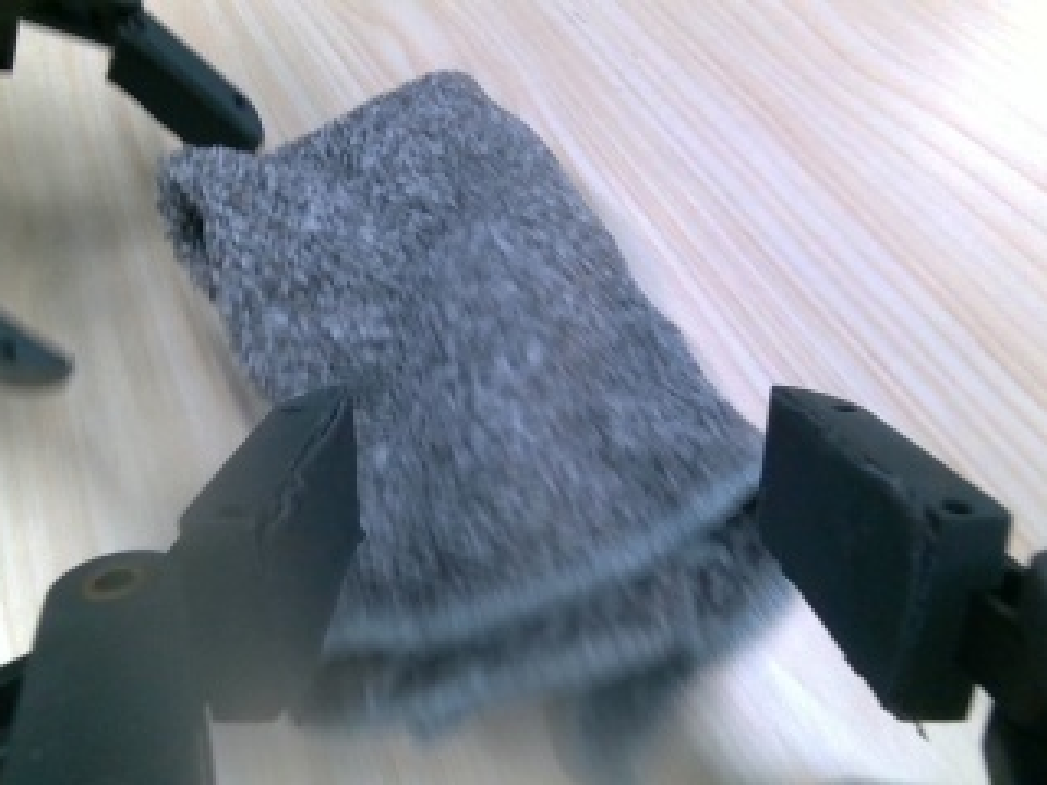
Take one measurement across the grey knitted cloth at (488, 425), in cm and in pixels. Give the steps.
Actual span ~ 14.2 cm
Edge pixels: (398, 91), (560, 691)
Span in the image = sqrt((560 - 398)**2 + (691 - 91)**2) = 621 px
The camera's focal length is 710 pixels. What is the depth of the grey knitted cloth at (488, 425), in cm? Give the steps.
Distance = focal length * actual span / span in the image = 710 * 14.2 / 621 = 16.2 cm
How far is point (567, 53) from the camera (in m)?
0.240
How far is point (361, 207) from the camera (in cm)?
16.2
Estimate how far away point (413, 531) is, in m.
0.129
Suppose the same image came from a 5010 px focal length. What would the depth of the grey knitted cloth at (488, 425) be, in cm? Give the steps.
Distance = focal length * actual span / span in the image = 5010 * 14.2 / 621 = 114.6 cm
